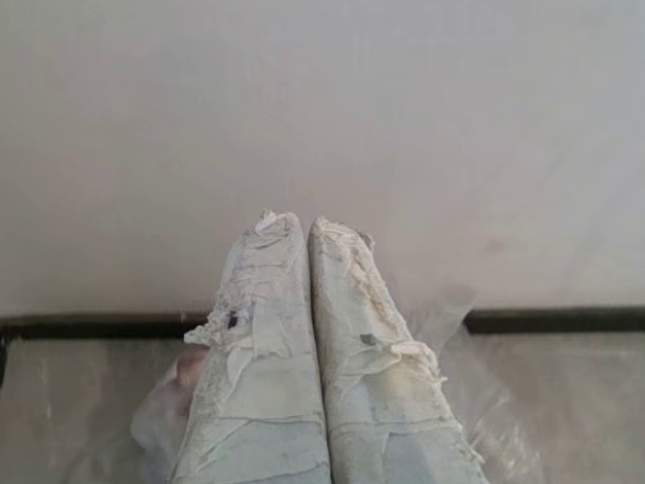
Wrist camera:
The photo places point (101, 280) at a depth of 70cm.
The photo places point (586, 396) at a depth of 76cm.
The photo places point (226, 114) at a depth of 51cm.
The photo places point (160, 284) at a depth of 71cm.
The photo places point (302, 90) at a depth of 49cm.
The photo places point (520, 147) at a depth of 55cm.
